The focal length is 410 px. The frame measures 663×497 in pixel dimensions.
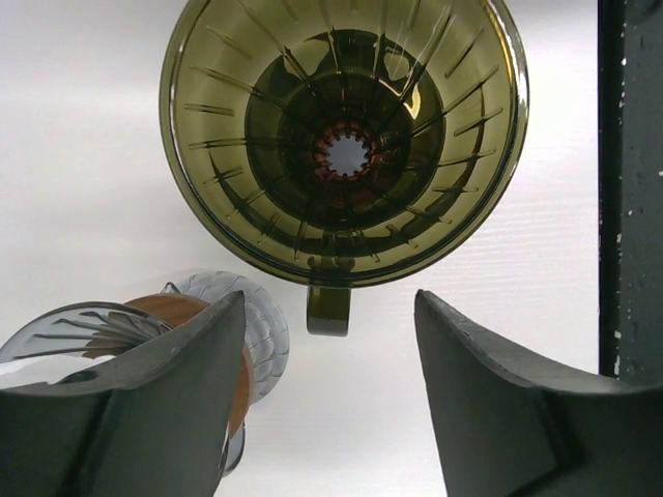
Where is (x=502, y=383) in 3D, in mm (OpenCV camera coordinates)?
(30, 23, 71)

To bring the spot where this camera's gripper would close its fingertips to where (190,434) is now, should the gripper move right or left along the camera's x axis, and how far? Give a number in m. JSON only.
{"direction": "left", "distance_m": 0.031}

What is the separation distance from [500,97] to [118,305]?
16.7cm

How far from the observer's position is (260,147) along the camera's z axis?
0.16 meters

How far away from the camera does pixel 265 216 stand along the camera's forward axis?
5.49 inches

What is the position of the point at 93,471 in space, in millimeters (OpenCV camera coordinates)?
(-36, 33, 60)

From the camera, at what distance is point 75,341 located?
0.15 meters

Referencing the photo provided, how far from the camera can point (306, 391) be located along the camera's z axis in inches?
13.04

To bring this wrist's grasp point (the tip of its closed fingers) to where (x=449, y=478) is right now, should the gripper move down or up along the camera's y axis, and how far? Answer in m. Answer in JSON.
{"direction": "down", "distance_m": 0.043}

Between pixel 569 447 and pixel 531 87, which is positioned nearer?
pixel 569 447

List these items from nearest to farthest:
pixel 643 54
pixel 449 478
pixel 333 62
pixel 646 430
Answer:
pixel 646 430 → pixel 449 478 → pixel 333 62 → pixel 643 54

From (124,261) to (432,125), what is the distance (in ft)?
0.93

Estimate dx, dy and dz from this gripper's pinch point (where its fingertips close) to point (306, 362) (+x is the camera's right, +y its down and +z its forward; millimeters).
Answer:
(-22, 73, 181)

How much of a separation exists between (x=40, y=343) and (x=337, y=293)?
4.53 inches

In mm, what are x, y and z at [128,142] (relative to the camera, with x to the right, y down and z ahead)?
(-169, -90, 329)

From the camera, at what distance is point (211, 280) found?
31.1 cm

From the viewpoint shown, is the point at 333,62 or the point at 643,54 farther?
the point at 643,54

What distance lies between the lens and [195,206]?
0.12m

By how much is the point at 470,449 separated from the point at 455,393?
14mm

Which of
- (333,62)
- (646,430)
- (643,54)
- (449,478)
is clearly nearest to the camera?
(646,430)

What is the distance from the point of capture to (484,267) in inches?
12.64

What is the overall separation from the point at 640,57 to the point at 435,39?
27.4 cm

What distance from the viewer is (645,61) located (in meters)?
0.31

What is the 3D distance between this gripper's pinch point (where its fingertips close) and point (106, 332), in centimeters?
9.1

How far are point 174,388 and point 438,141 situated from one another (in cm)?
12.0

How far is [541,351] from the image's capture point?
12.68 inches
